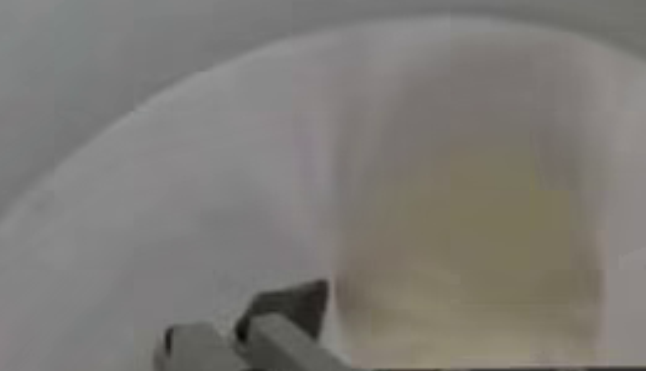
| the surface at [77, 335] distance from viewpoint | 0.232 meters. |
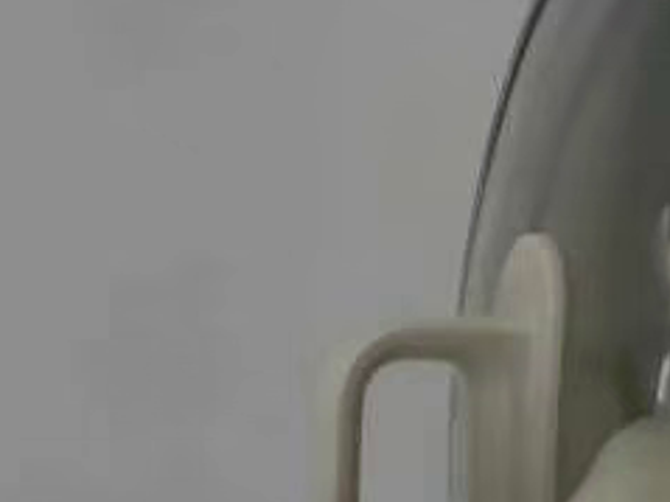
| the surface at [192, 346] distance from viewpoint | 0.501 meters. |
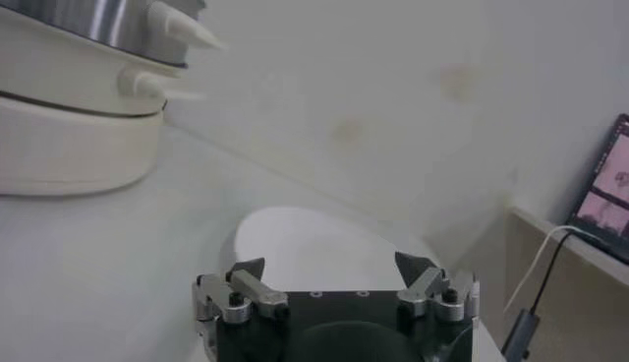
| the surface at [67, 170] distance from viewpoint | 0.287 meters. |
